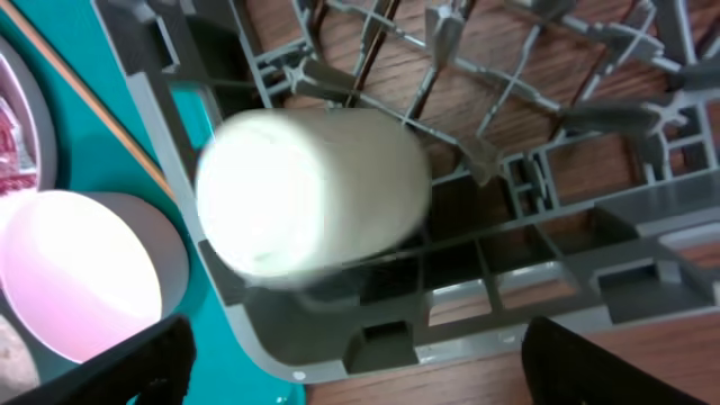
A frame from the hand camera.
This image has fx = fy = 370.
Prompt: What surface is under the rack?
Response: The rack is on a brown wood-grain surface.

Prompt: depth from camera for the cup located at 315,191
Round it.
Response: 11 centimetres

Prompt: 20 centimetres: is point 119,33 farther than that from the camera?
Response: No

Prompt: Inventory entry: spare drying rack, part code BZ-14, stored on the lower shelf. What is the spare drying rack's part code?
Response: The part code is BZ-14.

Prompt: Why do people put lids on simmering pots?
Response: A lid keeps heat and steam in, so food cooks with less energy.

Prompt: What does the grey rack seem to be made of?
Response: It seems to be made of plastic.

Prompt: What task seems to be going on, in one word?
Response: Loading

